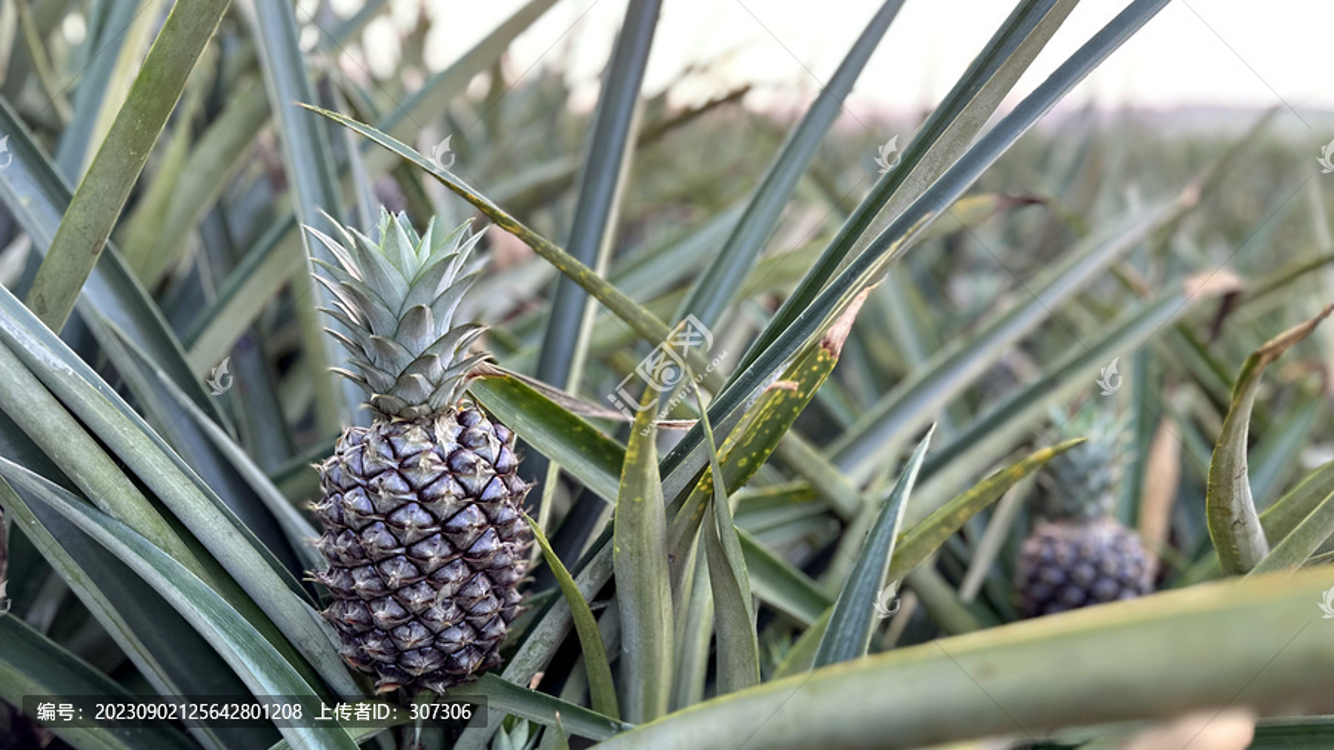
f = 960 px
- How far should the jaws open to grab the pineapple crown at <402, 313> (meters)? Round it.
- About 0.10 m across.
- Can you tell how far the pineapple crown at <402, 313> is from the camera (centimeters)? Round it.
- That's 59 cm.
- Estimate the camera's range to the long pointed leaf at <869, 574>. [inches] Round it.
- The long pointed leaf at <869, 574> sits about 21 in away.
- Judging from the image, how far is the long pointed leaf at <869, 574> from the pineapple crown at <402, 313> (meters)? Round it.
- About 0.32 m apart.
